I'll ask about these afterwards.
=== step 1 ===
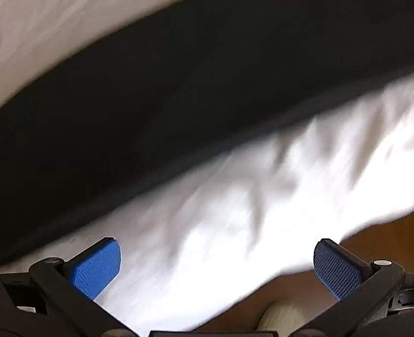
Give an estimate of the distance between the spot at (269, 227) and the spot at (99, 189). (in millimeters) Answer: 159
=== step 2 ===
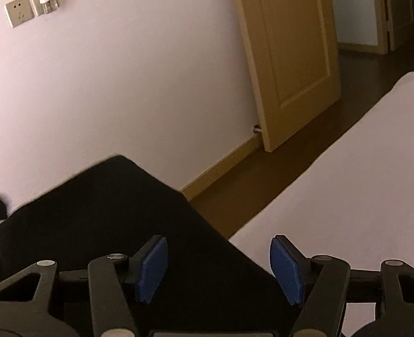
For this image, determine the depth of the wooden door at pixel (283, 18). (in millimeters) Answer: 1550
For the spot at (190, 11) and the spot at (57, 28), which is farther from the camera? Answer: spot at (190, 11)
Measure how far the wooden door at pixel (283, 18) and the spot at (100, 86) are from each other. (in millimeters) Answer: 1030
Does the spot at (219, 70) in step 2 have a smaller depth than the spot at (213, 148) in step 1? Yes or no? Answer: no
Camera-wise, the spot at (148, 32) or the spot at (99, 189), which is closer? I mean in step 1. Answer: spot at (99, 189)
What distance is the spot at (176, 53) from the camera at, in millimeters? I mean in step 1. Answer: 335
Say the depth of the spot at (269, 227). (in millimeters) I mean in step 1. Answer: 281
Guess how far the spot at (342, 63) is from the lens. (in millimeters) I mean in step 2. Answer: 2691
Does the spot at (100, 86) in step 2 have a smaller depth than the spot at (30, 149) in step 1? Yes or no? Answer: no
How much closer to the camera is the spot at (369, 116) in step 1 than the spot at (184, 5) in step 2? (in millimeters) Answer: 957
